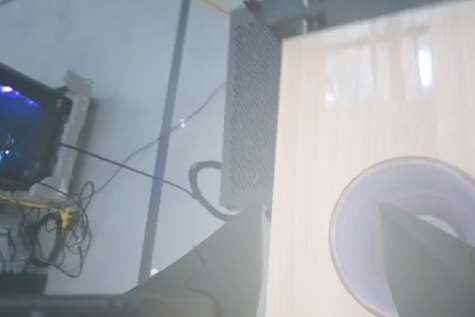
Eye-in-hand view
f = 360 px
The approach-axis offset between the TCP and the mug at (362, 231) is 8.5 cm.
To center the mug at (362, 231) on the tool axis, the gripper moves 3.2 cm right and 5.5 cm down.
